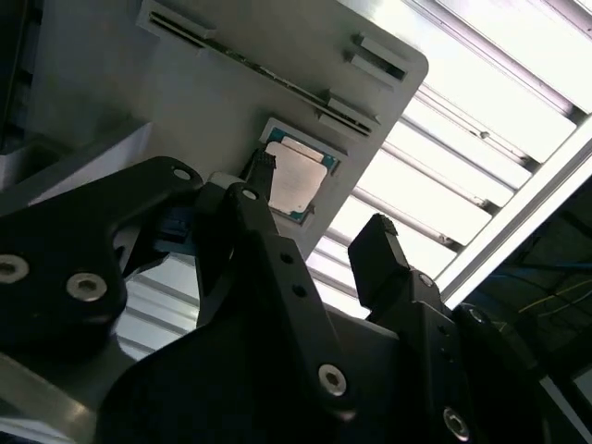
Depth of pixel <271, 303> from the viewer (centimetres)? 7.6 centimetres
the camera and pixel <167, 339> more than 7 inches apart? yes
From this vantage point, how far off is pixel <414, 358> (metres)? 0.084 metres
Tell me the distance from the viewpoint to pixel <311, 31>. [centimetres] 21.3 centimetres
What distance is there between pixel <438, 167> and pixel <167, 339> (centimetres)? 27.9 centimetres
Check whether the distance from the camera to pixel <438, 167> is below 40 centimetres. yes
